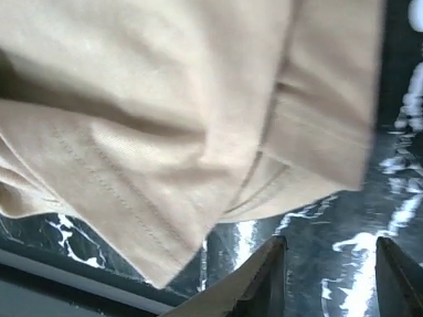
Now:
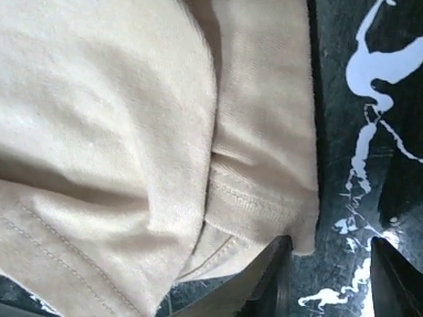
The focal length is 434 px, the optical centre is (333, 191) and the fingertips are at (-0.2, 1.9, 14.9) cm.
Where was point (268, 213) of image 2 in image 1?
[326, 143]
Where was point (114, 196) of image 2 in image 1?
[167, 128]
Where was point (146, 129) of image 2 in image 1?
[215, 55]
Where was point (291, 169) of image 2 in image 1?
[351, 102]
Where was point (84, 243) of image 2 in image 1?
[135, 174]
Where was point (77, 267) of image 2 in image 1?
[127, 197]
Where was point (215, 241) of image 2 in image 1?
[268, 173]
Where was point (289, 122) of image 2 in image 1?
[355, 54]
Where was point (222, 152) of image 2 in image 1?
[287, 82]
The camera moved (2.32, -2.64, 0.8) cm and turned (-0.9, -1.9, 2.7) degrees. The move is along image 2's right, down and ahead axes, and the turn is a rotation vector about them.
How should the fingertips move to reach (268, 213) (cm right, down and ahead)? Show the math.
Same point in image 1: (326, 143)
Lens distortion: small
Without the rotation = (326, 143) rotated by (0.9, 1.9, -2.7) degrees = (338, 136)
Disparity in y = 136 - 213 = -77 px
Pixels from centre = 136 - 191 = -55 px
Depth = (focal length * move down - pixels from centre * move ahead) / disparity = (434 * (-2.64) - (-55) * 0.8) / (-77) = (-1145.76 - (-44)) / (-77) = -1101.76 / (-77) = 14.3 cm
Right of the camera = (x - centre x) * depth / focal length = (268 - 333) * 14.3 / 434 = -2.1 cm
Down from the camera = (y - centre y) * depth / focal length = (213 - 191) * 14.3 / 434 = 0.7 cm
From the fingertips = (right, down, depth) - fingertips = (-2.1, 0.7, 14.3) - (-0.2, 1.9, 14.9) = (-1.9, -1.2, -0.6) cm
Between the fingers? maybe
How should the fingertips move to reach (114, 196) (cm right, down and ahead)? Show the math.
Same point in image 1: (167, 128)
Lens distortion: small
Without the rotation = (167, 128) rotated by (0.9, 1.9, -2.7) degrees = (180, 129)
Disparity in y = 129 - 196 = -67 px
Pixels from centre = 129 - 191 = -62 px
Depth = (focal length * move down - pixels from centre * move ahead) / disparity = (434 * (-2.64) - (-62) * 0.8) / (-67) = (-1145.76 - (-49.6)) / (-67) = -1096.16 / (-67) = 16.4 cm
Right of the camera = (x - centre x) * depth / focal length = (114 - 333) * 16.4 / 434 = -8.3 cm
Down from the camera = (y - centre y) * depth / focal length = (196 - 191) * 16.4 / 434 = 0.2 cm
From the fingertips = (right, down, depth) - fingertips = (-8.3, 0.2, 16.4) - (-0.2, 1.9, 14.9) = (-8.1, -1.7, 1.5) cm
Between the fingers? no
